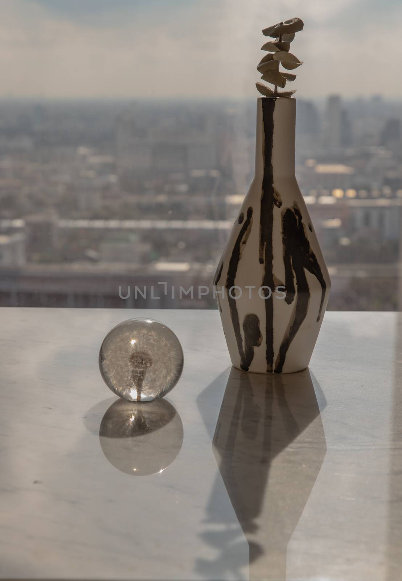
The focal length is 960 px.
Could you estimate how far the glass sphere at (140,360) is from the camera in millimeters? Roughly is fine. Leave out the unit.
888
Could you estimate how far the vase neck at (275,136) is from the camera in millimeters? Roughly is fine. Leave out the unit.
961
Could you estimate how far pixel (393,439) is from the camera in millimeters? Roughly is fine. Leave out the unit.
832
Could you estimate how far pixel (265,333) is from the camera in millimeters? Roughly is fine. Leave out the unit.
968
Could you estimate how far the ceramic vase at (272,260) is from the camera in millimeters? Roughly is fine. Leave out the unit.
955
